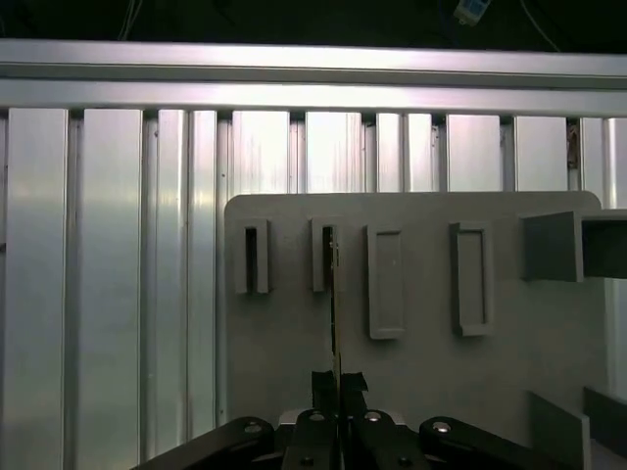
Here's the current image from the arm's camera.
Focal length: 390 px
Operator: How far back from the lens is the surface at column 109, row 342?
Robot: Approximately 20.5 cm.
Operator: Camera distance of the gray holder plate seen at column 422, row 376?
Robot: Approximately 20.5 cm.
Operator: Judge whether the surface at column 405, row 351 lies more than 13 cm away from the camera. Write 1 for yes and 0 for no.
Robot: 1
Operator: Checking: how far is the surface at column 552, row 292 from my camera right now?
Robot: Approximately 21.1 cm.
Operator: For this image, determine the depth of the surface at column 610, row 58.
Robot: Approximately 22.3 cm.
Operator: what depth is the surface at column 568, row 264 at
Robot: Approximately 17.7 cm.
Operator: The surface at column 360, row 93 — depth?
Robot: Approximately 21.6 cm.
